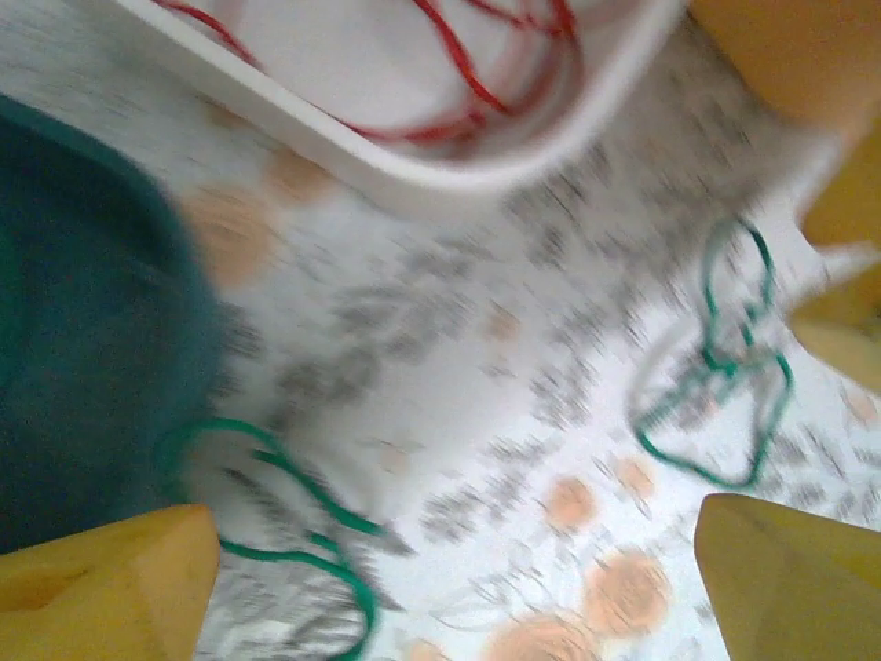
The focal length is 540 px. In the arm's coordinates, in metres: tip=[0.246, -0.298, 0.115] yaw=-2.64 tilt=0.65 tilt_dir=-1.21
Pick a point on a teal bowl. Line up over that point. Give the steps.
Teal bowl: pixel (83, 344)
Where the gripper would land: (424, 482)
Offset right in the image ≈ -0.119 m
Offset up in the image ≈ 0.048 m
Image right, in the arm's axes = (cos(yaw), sin(yaw)) = (cos(-2.64), sin(-2.64)) = (-0.877, -0.481)
Image up, in the arm's axes = (-sin(yaw), cos(yaw)) = (0.481, -0.877)
Move = offset right · image right + offset up · image up = -0.119 · (-0.877, -0.481) + 0.048 · (0.481, -0.877) = (0.127, 0.015) m
Goal = tip + move = (0.246, -0.298) + (0.127, 0.015) = (0.373, -0.283) m
Distance to move = √(0.127² + 0.015²) = 0.128 m
Lined up already (within 0.02 m)? 0.128 ≥ 0.02, so no
